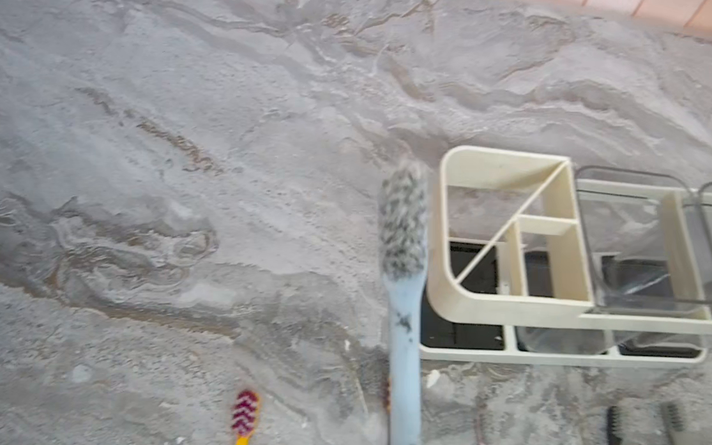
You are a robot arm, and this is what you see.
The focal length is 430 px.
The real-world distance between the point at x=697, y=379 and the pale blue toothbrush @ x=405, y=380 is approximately 32.3 cm.
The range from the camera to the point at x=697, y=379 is 28.5 cm.
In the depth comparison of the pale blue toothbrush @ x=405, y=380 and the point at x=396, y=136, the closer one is the pale blue toothbrush @ x=405, y=380.
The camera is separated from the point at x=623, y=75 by 41.7 cm.
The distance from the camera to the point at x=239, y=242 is 31.0 cm.
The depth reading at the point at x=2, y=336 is 27.4 cm.
